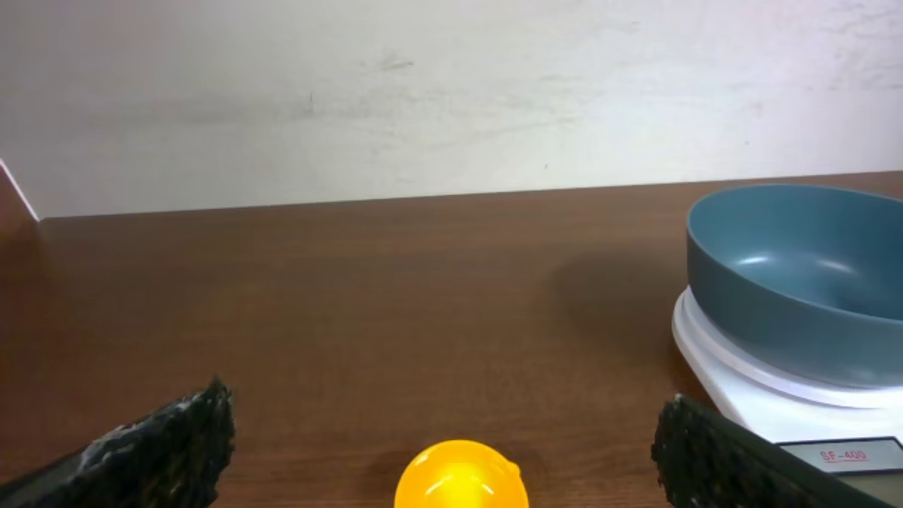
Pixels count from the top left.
**pointing at the scale at pixel (835,424): required horizontal and vertical move
[a] 22.0 cm right and 12.8 cm down [b] 22.0 cm left and 12.8 cm up [c] 22.0 cm left and 12.8 cm down [d] 22.0 cm right and 12.8 cm up**
[a] 22.0 cm right and 12.8 cm down

**Quick sanity check: is the bowl at pixel (795,246) closer than 81 cm to the end effector tips?
[a] Yes [b] No**
[a] Yes

**how much further forward from the jaw tips to the scale at pixel (835,424)
[a] 6.0 cm [b] 12.0 cm**
[b] 12.0 cm

